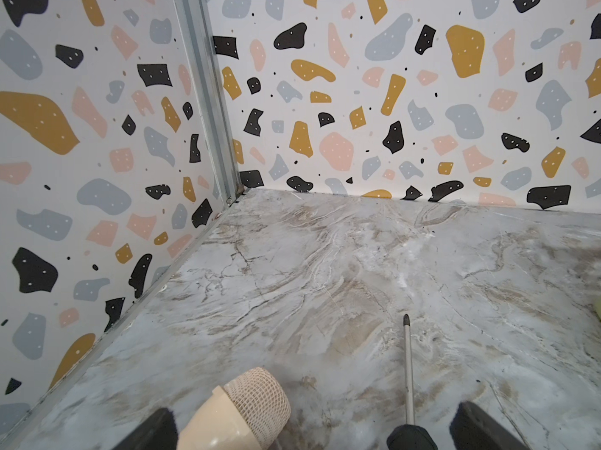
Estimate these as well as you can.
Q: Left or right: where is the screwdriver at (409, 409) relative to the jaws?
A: Right.
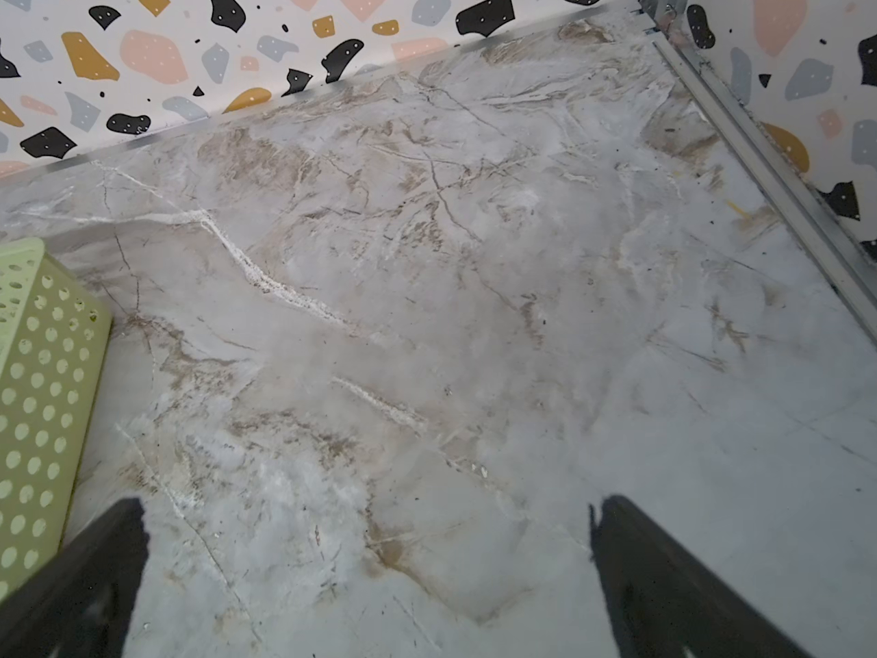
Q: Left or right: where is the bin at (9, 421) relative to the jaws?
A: Left.
